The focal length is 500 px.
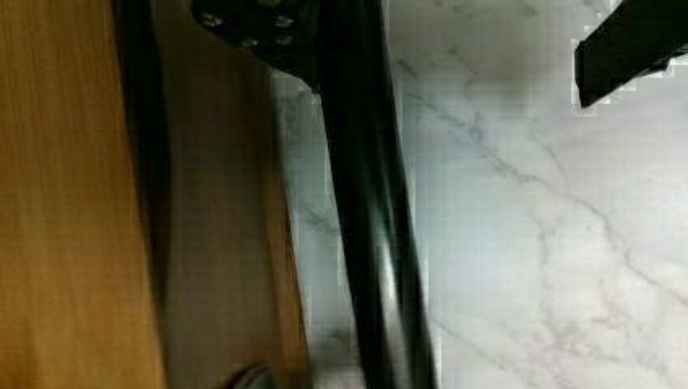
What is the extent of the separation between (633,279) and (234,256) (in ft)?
0.542

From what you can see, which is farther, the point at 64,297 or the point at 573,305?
the point at 573,305

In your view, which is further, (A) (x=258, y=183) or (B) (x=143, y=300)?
(A) (x=258, y=183)

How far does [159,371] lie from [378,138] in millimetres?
81

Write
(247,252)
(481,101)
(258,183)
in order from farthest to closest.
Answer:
1. (481,101)
2. (258,183)
3. (247,252)

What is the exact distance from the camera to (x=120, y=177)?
4.04 inches

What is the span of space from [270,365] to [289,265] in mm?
47

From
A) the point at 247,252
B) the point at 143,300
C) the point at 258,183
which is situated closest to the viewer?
the point at 143,300

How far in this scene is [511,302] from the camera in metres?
0.218

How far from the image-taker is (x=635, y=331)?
21.2 centimetres

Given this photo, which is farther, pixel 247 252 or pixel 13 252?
pixel 247 252

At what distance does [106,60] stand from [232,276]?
81mm

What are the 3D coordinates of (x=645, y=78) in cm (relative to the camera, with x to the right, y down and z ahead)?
(12.4, -4.7, 21.2)

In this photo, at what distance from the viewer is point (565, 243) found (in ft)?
0.707

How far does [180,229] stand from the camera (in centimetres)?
12.9

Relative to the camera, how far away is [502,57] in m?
0.220

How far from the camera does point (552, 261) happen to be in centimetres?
21.6

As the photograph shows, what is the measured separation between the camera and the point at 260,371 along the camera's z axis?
17.0cm

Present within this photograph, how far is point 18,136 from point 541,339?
20.3 centimetres

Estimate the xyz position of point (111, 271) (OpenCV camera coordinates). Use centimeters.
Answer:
(-4.9, 1.7, 10.3)

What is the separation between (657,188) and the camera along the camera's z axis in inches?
8.31

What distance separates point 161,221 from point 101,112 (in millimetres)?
27

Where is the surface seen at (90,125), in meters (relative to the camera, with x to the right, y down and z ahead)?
(-0.054, -0.013, 0.103)
